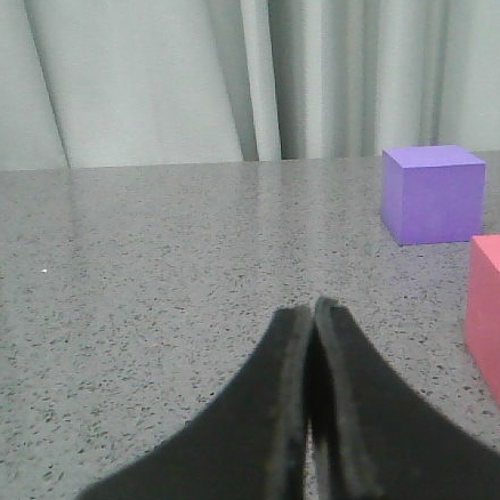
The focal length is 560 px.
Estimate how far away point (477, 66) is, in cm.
65.5
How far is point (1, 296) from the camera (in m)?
0.35
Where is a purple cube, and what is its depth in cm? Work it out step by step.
Pixel: (432, 183)
Opposite edges: (382, 195), (482, 195)
Size in pixels = 482 − 382 = 100 px
Physical size ≈ 7.7 cm
Depth = focal length × physical size ÷ size in pixels = 560 × 7.7 ÷ 100 = 43.1 cm
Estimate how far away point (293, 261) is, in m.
0.39
